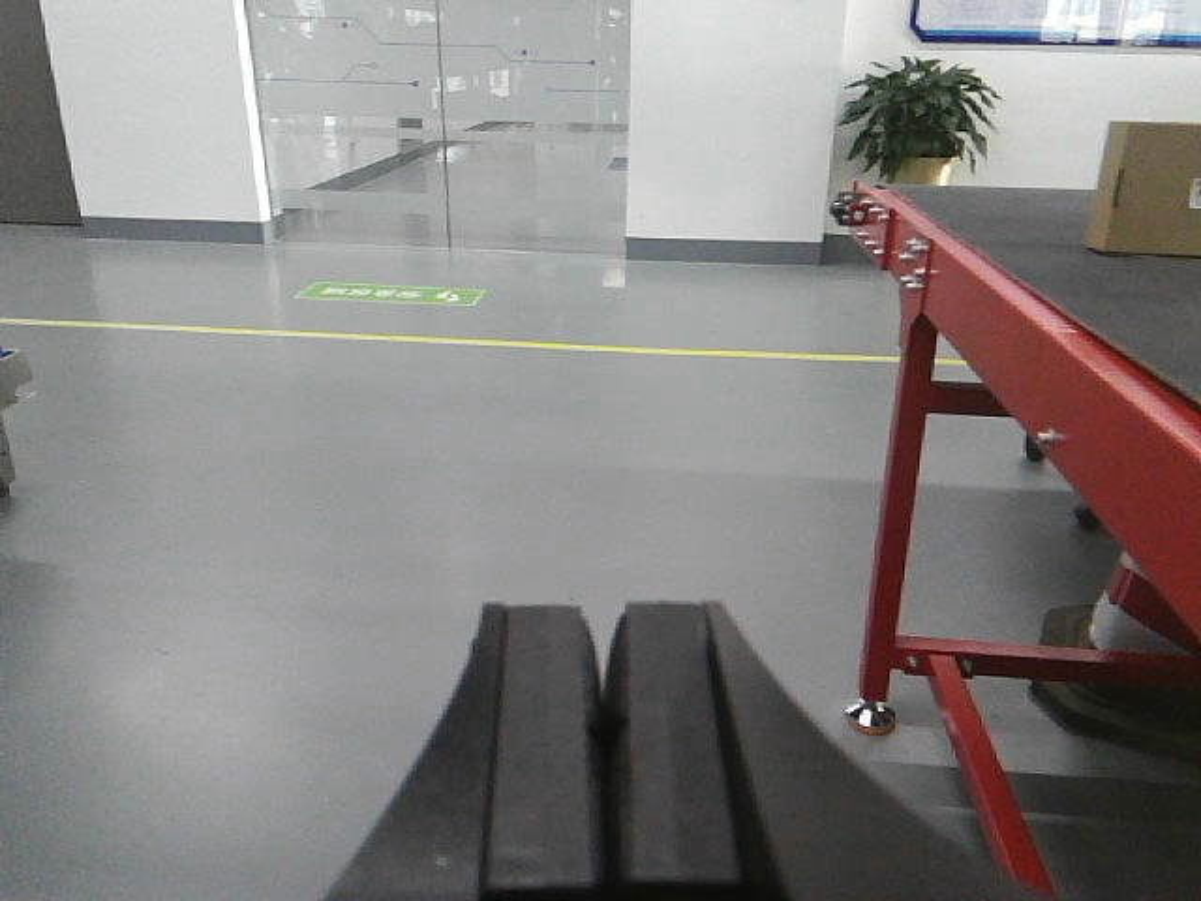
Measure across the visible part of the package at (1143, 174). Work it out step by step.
True size ≈ 15.7 cm
Edge pixels: (1143, 122), (1143, 254)
Size in the image = 254 - 122 = 132 px
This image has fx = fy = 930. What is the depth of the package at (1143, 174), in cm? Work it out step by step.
Distance = focal length * true size / size in the image = 930 * 15.7 / 132 = 110.6 cm
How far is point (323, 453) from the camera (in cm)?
232.8
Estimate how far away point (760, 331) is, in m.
3.35
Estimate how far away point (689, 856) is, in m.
0.08
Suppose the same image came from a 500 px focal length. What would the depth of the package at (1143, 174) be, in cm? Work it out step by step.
Distance = focal length * true size / size in the image = 500 * 15.7 / 132 = 59.5 cm
